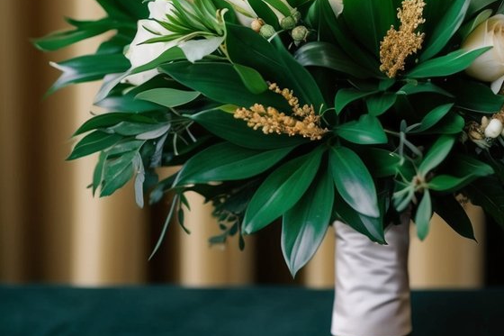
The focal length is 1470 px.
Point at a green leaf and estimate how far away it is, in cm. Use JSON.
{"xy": [308, 223], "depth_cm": 92.4}
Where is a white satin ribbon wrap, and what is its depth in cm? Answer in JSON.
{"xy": [371, 284], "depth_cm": 103.9}
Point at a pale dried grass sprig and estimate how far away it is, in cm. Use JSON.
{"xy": [404, 34], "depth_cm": 92.2}
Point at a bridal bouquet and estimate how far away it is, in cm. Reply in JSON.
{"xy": [376, 50], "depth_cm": 94.7}
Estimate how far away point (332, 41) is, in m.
0.955
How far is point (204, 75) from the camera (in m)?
0.938
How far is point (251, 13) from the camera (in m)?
0.955
